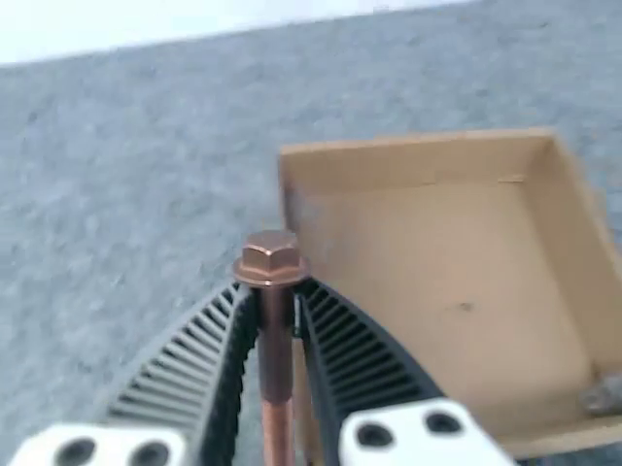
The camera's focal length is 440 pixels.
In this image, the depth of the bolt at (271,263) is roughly 4 in.
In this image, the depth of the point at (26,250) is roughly 10 in.
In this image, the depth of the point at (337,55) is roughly 13 in.
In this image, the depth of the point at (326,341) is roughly 4 in.
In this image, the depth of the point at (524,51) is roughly 13 in.
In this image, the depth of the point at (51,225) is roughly 10 in.
